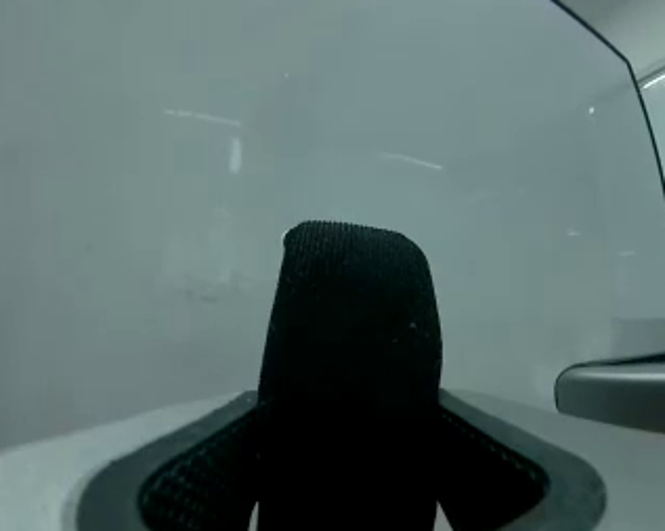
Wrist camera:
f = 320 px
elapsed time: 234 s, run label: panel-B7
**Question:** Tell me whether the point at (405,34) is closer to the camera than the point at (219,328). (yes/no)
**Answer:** no

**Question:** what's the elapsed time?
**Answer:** 234 s

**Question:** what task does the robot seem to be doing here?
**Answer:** Unclear, maybe approaching or touching a glossy panel

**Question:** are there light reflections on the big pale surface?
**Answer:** Yes, a few faint streaks

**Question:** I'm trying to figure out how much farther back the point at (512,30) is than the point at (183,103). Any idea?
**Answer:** 5.0 inches

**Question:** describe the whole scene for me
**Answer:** A glossy pale grey or white panel fills most of the view, with faint light reflections on it and a thin dark seam at the upper right. A black, ribbed gripper-like part sticks up from the bottom centre. Part of a grey, handle-like piece shows at the lower right.

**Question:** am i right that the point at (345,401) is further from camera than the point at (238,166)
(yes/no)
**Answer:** no

